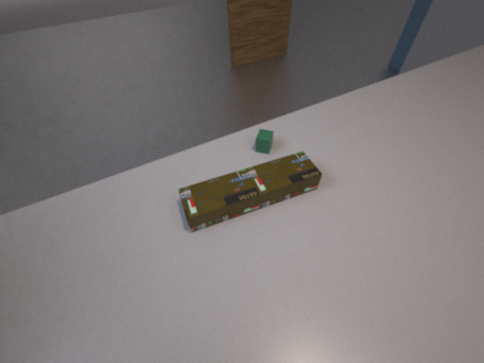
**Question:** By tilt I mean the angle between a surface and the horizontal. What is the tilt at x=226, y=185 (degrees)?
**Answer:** 0 deg

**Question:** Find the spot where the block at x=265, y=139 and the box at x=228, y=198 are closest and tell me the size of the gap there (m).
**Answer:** 0.047 meters

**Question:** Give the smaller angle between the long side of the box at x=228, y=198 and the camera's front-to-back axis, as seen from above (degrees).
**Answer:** 71 deg

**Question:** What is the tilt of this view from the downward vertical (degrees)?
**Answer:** 41 deg

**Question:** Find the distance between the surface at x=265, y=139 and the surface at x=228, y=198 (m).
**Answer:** 0.138 meters

